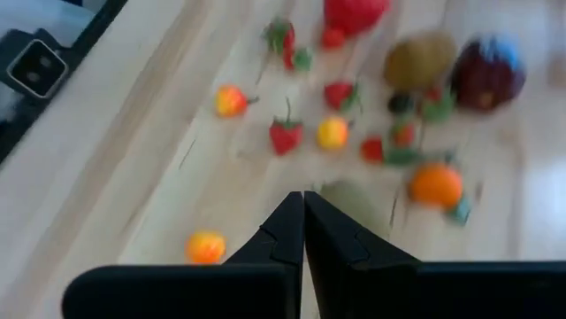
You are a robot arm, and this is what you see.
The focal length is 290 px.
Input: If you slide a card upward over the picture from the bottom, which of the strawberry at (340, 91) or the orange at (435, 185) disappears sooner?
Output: the orange
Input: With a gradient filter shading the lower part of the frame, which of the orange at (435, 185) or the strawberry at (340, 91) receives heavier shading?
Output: the orange
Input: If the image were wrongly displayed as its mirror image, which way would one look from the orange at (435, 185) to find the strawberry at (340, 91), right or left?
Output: right
